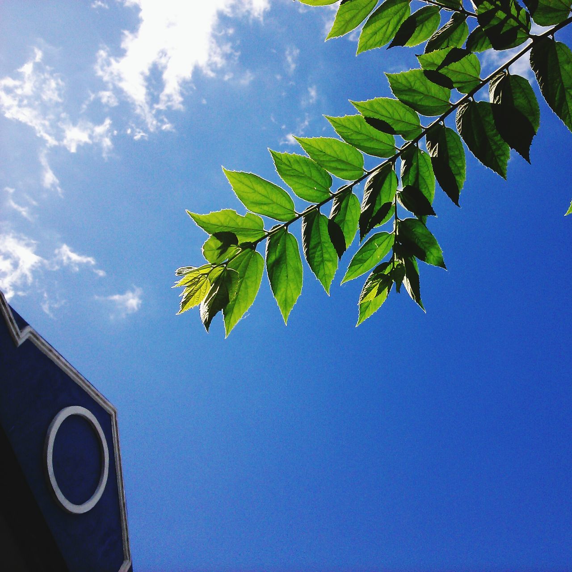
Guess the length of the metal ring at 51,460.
0.85 meters
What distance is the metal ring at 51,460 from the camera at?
3.40 meters
